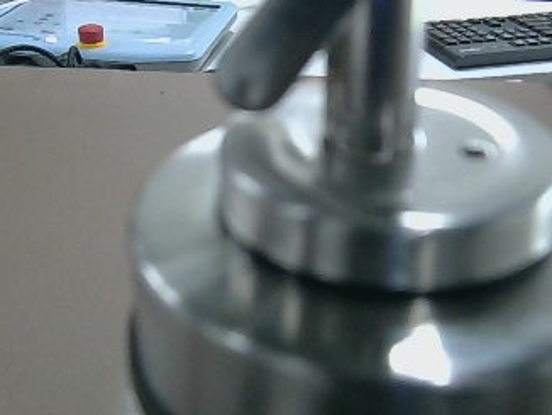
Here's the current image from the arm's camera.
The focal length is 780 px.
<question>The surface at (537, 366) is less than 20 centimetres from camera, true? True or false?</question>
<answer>true</answer>
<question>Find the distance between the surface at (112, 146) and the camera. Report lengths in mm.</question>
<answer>The surface at (112, 146) sits about 502 millimetres away.</answer>
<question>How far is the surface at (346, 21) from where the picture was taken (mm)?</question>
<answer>Maybe 143 millimetres.</answer>
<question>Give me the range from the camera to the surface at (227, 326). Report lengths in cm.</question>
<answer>The depth is 15.4 centimetres.</answer>
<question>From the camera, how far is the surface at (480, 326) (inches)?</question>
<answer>Its depth is about 6.0 inches.</answer>
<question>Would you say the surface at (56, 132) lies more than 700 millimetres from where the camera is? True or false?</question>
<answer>false</answer>
